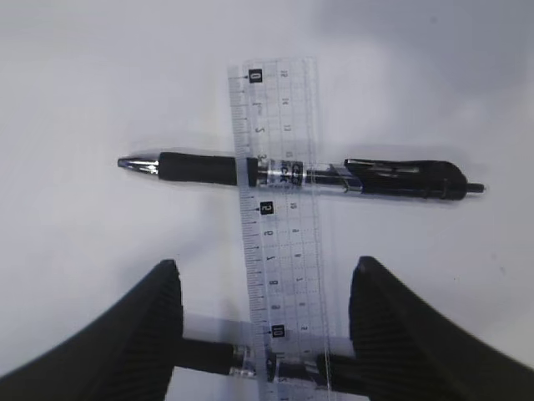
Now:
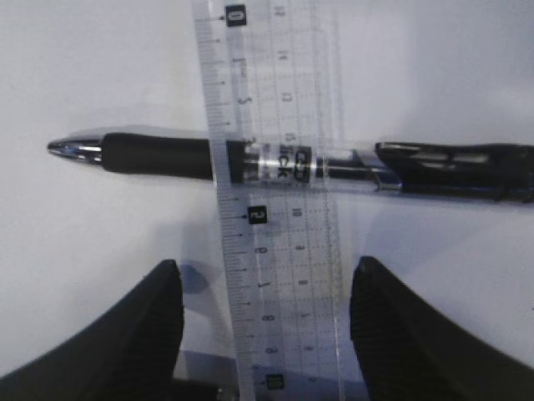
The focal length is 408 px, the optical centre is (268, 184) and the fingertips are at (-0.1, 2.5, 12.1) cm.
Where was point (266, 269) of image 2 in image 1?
[272, 246]
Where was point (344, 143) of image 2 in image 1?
[324, 159]
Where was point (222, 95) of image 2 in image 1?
[245, 126]
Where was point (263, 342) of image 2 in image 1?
[270, 300]
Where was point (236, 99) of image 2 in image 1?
[254, 129]
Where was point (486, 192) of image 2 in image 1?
[418, 192]
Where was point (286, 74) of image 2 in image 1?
[287, 113]
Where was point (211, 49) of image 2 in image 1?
[238, 97]
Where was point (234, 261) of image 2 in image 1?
[250, 241]
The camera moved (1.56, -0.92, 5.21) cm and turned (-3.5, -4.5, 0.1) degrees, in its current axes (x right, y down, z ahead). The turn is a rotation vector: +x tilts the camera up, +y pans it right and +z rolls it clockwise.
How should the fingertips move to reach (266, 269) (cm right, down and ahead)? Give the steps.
In image 1: (272, 246)
Lens distortion: small
With the camera's turn undone = (272, 246) rotated by (3.5, 4.5, -0.1) degrees = (304, 221)
Disparity in y = 221 - 269 = -48 px
Pixels from centre = 221 - 184 = 37 px
Depth = (focal length · move down - pixels from centre · move ahead) / disparity = (408 · (-0.92) - 37 · 5.21) / (-48) = (-375.36 - 192.77) / (-48) = -568.13 / (-48) = 11.8 cm
Right of the camera = (x - centre x) · depth / focal length = (266 - 268) · 11.8 / 408 = -0.1 cm
Down from the camera = (y - centre y) · depth / focal length = (269 - 184) · 11.8 / 408 = 2.5 cm
Offset = (right, down, depth) - fingertips = (-0.1, 2.5, 11.8) - (-0.1, 2.5, 12.1) = (0.0, 0.0, -0.3) cm
Would the fingertips close on that exact spot? yes
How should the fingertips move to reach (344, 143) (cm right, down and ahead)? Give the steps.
In image 1: (324, 159)
Lens distortion: small, but the shift is too small to rely on once the turn is undone
Depth ≈ 11.7 cm
Right of the camera = (x - centre x) · depth / focal length = (344 - 268) · 11.7 / 408 = 2.2 cm
Down from the camera = (y - centre y) · depth / focal length = (143 - 184) · 11.7 / 408 = -1.2 cm
Offset = (right, down, depth) - fingertips = (2.2, -1.2, 11.7) - (-0.1, 2.5, 12.1) = (2.3, -3.7, -0.4) cm
Would the fingertips close on that exact spot? no
